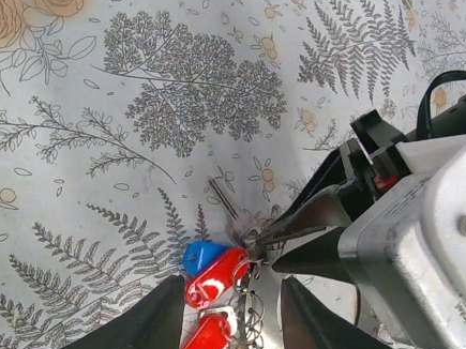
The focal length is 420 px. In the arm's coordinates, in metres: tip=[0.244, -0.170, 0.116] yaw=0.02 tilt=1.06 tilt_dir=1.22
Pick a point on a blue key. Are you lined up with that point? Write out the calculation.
Blue key: at (200, 254)
Where the gripper would land if lowered vertically: (131, 276)
Gap right in the image ~ 0.040 m
Gap up in the image ~ 0.013 m
Image right, in the arm's axes = (cos(yaw), sin(yaw)) = (cos(0.02), sin(0.02)) = (1.000, 0.020)
Image up, in the arm's axes = (-sin(yaw), cos(yaw)) = (-0.020, 1.000)
Move = gap right * image right + gap up * image up = 0.040 * (1.000, 0.020) + 0.013 * (-0.020, 1.000) = (0.040, 0.014) m
Target = tip + move = (0.244, -0.170) + (0.040, 0.014) = (0.284, -0.156) m
Distance to move = sqrt(0.040**2 + 0.014**2) = 0.042 m
Lined up (within 0.02 m)? 0.042 >= 0.02, so no
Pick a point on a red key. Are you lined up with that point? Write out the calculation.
Red key: at (227, 270)
Where the gripper would land if lowered vertically: (131, 276)
Gap right in the image ~ 0.057 m
Gap up in the image ~ 0.004 m
Image right, in the arm's axes = (cos(yaw), sin(yaw)) = (cos(0.02), sin(0.02)) = (1.000, 0.020)
Image up, in the arm's axes = (-sin(yaw), cos(yaw)) = (-0.020, 1.000)
Move = gap right * image right + gap up * image up = 0.057 * (1.000, 0.020) + 0.004 * (-0.020, 1.000) = (0.057, 0.005) m
Target = tip + move = (0.244, -0.170) + (0.057, 0.005) = (0.301, -0.165) m
Distance to move = sqrt(0.057**2 + 0.005**2) = 0.057 m
Lined up (within 0.02 m)? 0.057 >= 0.02, so no
